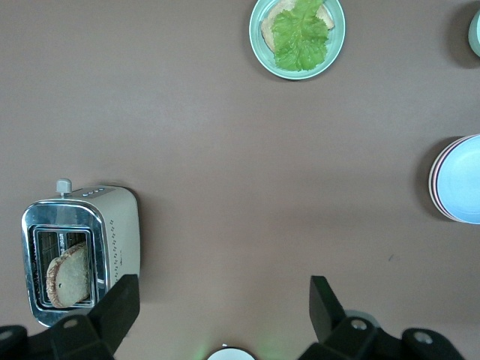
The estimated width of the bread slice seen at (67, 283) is 67mm.
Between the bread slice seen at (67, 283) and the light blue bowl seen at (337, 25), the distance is 719mm.
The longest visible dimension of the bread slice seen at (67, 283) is 98mm.
